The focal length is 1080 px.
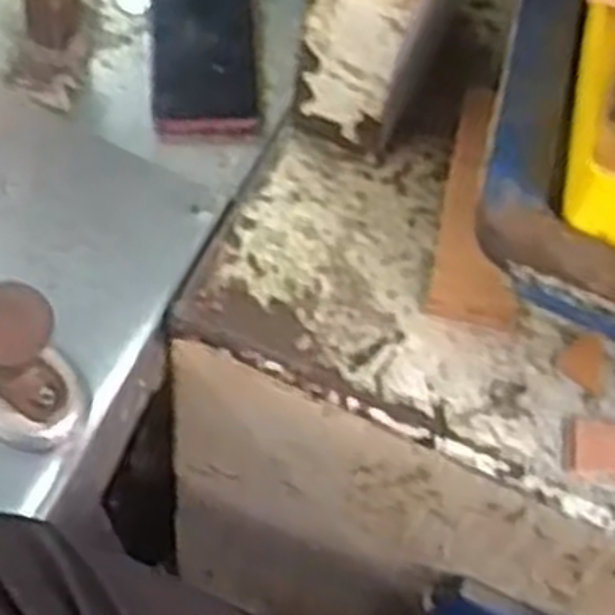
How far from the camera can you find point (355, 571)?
87.2 cm

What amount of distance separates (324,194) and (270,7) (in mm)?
164

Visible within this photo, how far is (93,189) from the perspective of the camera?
0.704m

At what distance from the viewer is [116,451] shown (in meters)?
0.659

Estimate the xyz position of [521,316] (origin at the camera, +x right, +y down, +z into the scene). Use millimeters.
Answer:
(131, 6, 679)

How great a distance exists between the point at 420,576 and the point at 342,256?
26.2 cm

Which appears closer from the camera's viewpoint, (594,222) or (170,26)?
(594,222)

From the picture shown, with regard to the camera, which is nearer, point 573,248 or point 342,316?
point 573,248

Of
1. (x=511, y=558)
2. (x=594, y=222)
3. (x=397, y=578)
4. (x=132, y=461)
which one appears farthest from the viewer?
(x=132, y=461)

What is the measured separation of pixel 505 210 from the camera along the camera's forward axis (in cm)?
54.1

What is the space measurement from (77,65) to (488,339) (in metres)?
0.343

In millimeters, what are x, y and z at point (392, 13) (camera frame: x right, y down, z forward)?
(48, -165, 616)

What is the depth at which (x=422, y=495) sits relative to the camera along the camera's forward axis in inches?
27.53

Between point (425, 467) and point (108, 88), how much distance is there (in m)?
0.340

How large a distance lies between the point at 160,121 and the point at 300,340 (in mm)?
195

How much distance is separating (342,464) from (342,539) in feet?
0.463

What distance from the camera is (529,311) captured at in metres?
0.679

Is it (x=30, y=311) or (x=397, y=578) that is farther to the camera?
(x=397, y=578)

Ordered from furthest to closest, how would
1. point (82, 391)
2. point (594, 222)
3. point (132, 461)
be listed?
1. point (132, 461)
2. point (82, 391)
3. point (594, 222)

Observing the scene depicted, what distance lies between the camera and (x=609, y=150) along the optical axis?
516 mm

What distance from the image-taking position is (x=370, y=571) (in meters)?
0.850

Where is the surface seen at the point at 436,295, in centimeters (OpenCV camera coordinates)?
(8.0, -0.8, 68.3)

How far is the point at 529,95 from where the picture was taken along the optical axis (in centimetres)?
57.9
